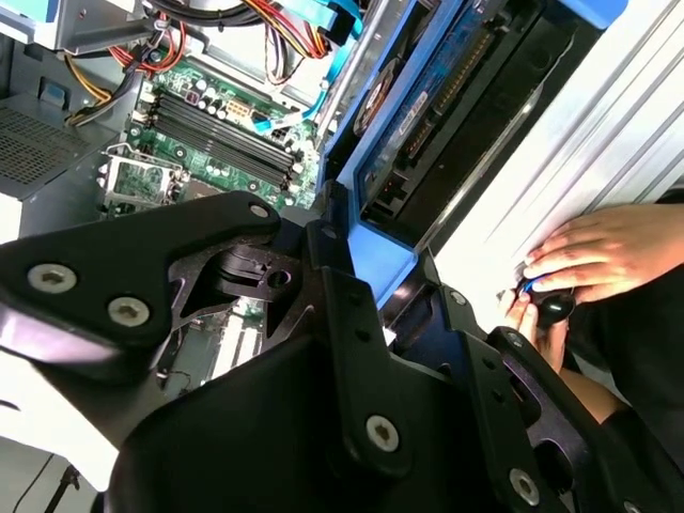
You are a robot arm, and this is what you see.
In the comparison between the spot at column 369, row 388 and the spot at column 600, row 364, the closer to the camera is the spot at column 369, row 388.
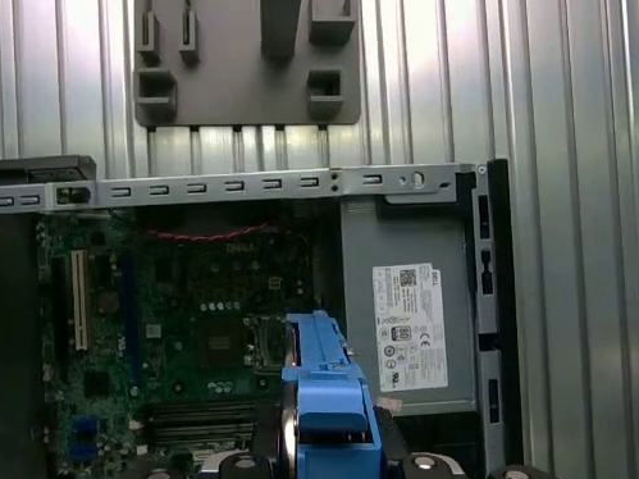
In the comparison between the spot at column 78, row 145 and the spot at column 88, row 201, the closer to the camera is the spot at column 88, row 201.
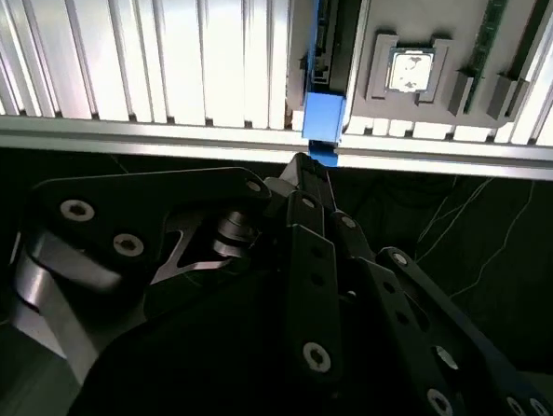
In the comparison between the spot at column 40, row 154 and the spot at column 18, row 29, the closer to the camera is the spot at column 18, row 29.
